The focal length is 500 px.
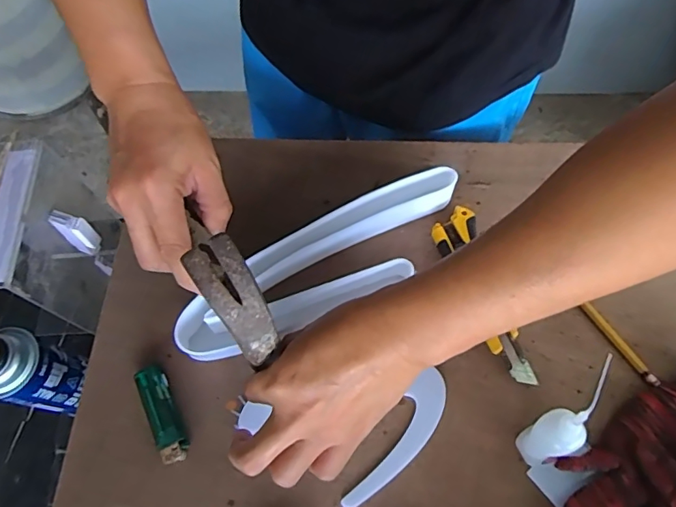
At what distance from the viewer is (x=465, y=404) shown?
0.406 metres

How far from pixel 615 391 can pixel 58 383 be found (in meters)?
0.526

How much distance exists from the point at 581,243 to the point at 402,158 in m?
0.273

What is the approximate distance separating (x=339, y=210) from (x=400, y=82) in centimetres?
15.2

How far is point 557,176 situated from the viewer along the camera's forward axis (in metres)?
0.289

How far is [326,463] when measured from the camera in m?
0.342

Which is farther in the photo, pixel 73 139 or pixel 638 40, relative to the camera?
pixel 73 139

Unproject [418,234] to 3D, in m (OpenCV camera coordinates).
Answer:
(0.077, -0.018, 0.474)

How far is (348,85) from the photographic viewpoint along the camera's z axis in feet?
1.757

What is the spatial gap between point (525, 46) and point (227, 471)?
0.456 m

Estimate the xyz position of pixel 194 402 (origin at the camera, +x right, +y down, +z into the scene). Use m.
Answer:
(-0.121, 0.125, 0.418)

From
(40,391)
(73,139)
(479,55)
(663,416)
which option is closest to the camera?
(663,416)

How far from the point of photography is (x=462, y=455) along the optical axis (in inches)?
15.43

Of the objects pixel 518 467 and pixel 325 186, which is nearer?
pixel 518 467

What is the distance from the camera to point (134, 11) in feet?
1.149

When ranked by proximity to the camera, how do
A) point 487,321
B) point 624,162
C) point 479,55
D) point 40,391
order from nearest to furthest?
point 624,162 < point 487,321 < point 479,55 < point 40,391

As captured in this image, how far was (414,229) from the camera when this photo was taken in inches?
18.69

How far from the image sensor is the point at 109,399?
1.381ft

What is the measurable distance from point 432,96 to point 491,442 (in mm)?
325

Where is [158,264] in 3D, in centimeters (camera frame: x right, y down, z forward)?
(-13.1, 0.8, 36.1)

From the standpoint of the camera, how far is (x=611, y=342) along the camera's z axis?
0.424m

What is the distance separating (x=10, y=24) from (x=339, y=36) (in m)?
1.165

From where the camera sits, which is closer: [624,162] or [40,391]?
[624,162]
